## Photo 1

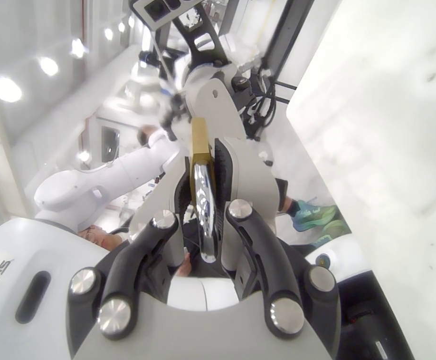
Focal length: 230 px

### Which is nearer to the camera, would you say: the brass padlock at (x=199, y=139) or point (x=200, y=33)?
The brass padlock at (x=199, y=139).

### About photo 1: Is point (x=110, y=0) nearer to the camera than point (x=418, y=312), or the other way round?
Point (x=418, y=312).

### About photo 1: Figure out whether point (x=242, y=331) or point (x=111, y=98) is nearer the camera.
Point (x=242, y=331).

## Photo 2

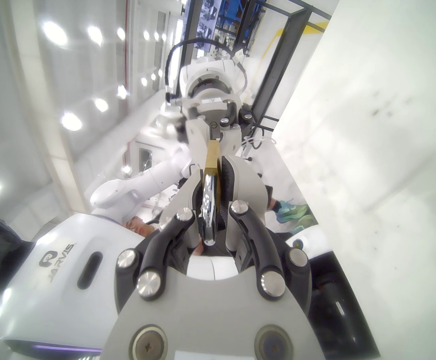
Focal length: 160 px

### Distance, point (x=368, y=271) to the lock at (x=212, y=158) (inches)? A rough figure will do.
11 inches.

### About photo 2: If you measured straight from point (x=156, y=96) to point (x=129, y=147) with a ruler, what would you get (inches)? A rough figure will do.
75 inches.

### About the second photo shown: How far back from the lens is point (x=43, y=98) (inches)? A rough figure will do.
93 inches.

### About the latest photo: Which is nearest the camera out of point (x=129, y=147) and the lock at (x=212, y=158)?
The lock at (x=212, y=158).

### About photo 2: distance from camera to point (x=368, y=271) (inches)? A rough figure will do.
8 inches.

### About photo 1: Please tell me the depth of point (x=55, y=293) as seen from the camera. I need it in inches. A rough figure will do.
12 inches.

